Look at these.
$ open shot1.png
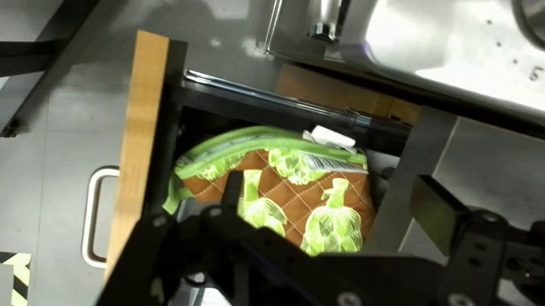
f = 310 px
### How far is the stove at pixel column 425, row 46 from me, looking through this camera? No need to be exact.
12cm

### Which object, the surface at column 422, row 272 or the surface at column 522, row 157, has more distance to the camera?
the surface at column 522, row 157

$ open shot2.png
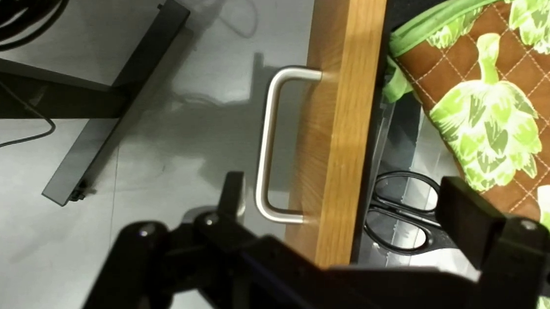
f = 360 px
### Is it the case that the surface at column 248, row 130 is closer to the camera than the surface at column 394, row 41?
nope

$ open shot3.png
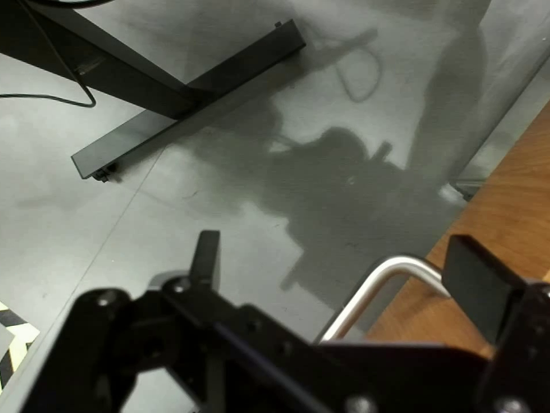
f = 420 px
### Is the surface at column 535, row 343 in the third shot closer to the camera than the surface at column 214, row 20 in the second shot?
yep

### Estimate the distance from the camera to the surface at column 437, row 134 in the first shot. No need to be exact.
19cm

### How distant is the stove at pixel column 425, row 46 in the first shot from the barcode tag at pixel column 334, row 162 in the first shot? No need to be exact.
15cm

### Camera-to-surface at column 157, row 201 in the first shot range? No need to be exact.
25cm

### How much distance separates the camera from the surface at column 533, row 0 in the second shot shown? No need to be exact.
21cm

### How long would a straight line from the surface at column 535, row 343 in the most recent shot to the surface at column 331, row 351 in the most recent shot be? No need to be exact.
4cm

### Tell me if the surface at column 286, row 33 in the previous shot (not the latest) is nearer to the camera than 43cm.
nope

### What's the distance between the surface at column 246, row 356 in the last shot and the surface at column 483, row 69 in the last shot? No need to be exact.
100cm

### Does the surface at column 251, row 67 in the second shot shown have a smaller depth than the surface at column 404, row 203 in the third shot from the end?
nope

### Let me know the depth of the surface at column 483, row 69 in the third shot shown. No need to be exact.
92cm

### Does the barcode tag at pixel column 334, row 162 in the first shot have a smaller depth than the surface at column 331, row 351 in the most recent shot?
nope

